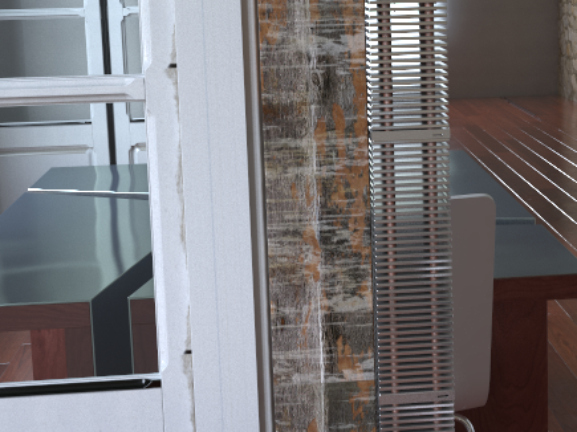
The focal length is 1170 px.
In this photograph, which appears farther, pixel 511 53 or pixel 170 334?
pixel 511 53

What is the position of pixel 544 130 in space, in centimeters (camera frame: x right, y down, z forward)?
(201, -67, 906)

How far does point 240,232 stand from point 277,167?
11cm

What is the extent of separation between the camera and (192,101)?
1699mm

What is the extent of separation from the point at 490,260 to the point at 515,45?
31.2 feet

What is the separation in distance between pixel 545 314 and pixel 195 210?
1490 mm

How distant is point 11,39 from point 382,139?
1.79 ft

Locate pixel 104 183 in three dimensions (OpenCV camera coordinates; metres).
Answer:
(-0.27, -0.05, 1.75)

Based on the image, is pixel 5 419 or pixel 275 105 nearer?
pixel 275 105

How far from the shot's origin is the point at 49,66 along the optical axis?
1713 millimetres

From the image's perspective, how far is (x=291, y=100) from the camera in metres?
1.69

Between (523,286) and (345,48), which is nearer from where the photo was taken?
(345,48)

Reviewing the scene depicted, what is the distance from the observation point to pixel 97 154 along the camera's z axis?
5.71ft

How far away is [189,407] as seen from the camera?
1807 mm

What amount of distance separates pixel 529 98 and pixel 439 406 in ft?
31.9

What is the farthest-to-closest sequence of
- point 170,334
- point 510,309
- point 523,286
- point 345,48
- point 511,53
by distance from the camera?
point 511,53 → point 510,309 → point 523,286 → point 170,334 → point 345,48

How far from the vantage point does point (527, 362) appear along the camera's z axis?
3.00 meters

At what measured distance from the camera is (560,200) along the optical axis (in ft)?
21.1

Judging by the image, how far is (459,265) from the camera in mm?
2137

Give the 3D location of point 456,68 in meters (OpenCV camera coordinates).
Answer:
(1.65, -1.45, 11.36)

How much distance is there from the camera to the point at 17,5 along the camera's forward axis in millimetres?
1693

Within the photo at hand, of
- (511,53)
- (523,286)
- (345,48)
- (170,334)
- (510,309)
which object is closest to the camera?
(345,48)

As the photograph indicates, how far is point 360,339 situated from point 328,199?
0.22 metres
